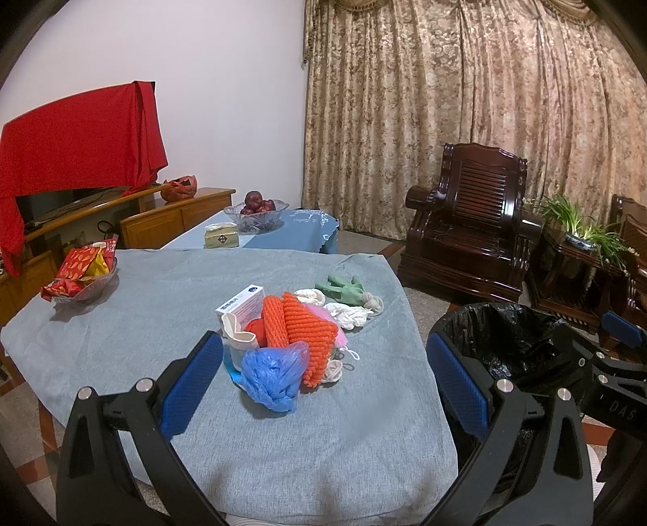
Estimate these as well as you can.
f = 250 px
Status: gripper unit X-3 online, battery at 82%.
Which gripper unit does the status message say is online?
Unit X-3
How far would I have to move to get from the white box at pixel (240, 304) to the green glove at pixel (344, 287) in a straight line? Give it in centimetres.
22.0
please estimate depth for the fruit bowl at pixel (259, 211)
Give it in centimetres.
92.6
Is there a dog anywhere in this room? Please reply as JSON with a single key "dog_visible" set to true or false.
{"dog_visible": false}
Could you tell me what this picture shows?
A room with patterned curtains and dark wooden chairs, where robot grippers face a cloth-covered table with a pile of gloves, knitted items and a blue plastic bag on it.
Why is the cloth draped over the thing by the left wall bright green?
It's red, not green.
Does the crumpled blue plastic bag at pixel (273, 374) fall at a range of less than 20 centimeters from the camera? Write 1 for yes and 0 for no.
0
